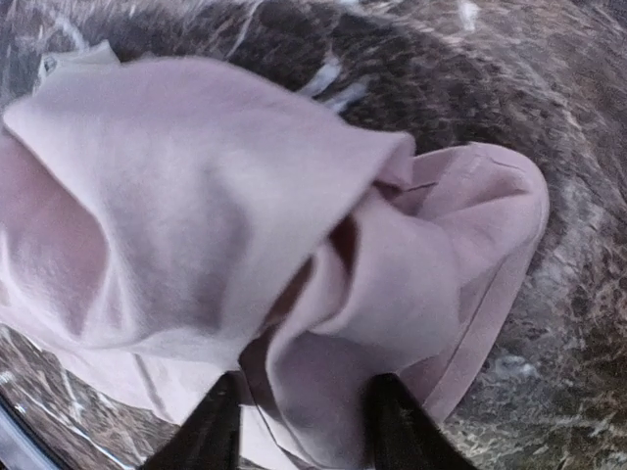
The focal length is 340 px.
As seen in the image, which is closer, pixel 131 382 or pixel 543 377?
pixel 543 377

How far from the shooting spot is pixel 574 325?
75 millimetres

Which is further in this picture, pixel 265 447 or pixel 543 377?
pixel 265 447

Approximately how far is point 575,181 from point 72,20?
191 millimetres

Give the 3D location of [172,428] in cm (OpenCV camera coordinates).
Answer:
(-6.3, 9.3, 13.4)

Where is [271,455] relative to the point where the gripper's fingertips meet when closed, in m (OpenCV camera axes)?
(-0.013, 0.033, 0.015)

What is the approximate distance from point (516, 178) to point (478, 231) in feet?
0.05

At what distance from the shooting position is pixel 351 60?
0.256 ft

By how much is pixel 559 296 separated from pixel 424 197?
51 millimetres

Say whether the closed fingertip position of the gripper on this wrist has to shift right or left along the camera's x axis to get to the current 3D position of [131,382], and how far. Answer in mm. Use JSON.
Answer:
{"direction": "left", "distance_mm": 71}

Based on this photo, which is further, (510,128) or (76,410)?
(76,410)

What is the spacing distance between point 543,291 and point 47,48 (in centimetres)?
21.5

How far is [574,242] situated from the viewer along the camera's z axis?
7.1 centimetres

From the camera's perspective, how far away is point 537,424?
0.09m

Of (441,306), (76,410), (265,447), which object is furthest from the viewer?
(76,410)

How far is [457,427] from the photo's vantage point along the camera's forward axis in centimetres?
9.3

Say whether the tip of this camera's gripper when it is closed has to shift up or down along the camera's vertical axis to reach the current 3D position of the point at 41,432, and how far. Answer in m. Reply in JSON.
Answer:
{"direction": "down", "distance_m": 0.141}

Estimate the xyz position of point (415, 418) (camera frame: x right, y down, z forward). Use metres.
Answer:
(0.028, 0.045, 0.071)

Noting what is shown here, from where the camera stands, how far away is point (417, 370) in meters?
0.09

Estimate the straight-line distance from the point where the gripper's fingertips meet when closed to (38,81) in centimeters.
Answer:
17.8

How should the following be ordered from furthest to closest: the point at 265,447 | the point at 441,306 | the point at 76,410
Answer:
the point at 76,410
the point at 265,447
the point at 441,306

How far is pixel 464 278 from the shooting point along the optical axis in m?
0.07

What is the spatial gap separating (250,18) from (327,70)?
0.03 meters

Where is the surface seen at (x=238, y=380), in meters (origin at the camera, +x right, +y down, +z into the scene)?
(-0.018, 0.039, 0.084)

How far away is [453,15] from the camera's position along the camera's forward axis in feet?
0.22

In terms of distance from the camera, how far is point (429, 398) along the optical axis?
0.09 m

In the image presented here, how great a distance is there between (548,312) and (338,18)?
0.10 metres
